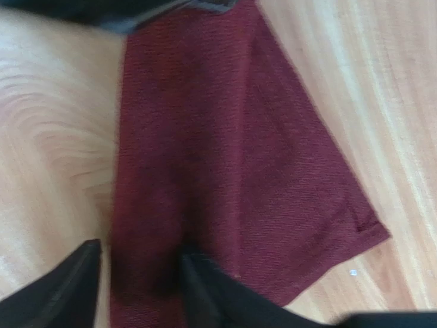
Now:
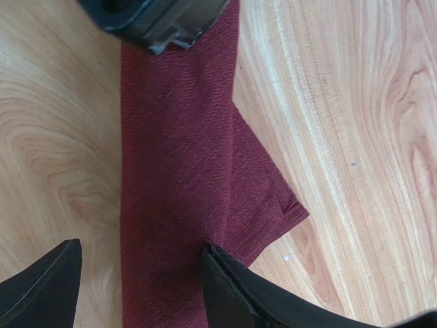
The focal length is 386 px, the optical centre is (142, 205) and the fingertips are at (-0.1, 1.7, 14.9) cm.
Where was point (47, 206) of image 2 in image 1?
[72, 207]
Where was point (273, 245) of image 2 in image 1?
[342, 264]
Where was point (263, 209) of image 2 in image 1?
[332, 224]
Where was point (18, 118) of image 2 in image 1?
[40, 115]
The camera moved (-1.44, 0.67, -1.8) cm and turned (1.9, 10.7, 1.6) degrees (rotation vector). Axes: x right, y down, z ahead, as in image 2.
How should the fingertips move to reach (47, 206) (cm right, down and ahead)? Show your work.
Match in image 1: (72, 207)
Lens distortion: small
Without the rotation = (72, 207) rotated by (-1.9, -10.7, -1.6) degrees = (-6, 223)
Shift in x = -6 − 47 = -53 px
Pixels from centre = -6 − 142 = -148 px
Depth = (focal length × move right − pixels from centre × move ahead) ÷ shift = (386 × (-1.44) − (-148) × (-1.8)) ÷ (-53) = (-555.84 − 266.4) ÷ (-53) = -822.24 ÷ (-53) = 15.5 cm
Right of the camera = (x − centre x) × depth ÷ focal length = (47 − 142) × 15.5 ÷ 386 = -3.8 cm
Down from the camera = (y − centre y) × depth ÷ focal length = (206 − 205) × 15.5 ÷ 386 = 0.0 cm
Offset = (right, down, depth) − fingertips = (-3.8, 0.0, 15.5) − (-0.1, 1.7, 14.9) = (-3.7, -1.7, 0.6) cm
Would the fingertips close on that exact spot? no
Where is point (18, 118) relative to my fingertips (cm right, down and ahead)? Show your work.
Match in image 1: (40, 115)
Lens distortion: small
Without the rotation = (40, 115) rotated by (-1.9, -10.7, -1.6) degrees = (-44, 127)
Shift in x = -44 − 18 = -62 px
Pixels from centre = -44 − 142 = -186 px
Depth = (focal length × move right − pixels from centre × move ahead) ÷ shift = (386 × (-1.44) − (-186) × (-1.8)) ÷ (-62) = (-555.84 − 334.8) ÷ (-62) = -890.64 ÷ (-62) = 14.4 cm
Right of the camera = (x − centre x) × depth ÷ focal length = (18 − 142) × 14.4 ÷ 386 = -4.6 cm
Down from the camera = (y − centre y) × depth ÷ focal length = (118 − 205) × 14.4 ÷ 386 = -3.2 cm
Offset = (right, down, depth) − fingertips = (-4.6, -3.2, 14.4) − (-0.1, 1.7, 14.9) = (-4.5, -4.9, -0.5) cm
Would the fingertips close on that exact spot? no
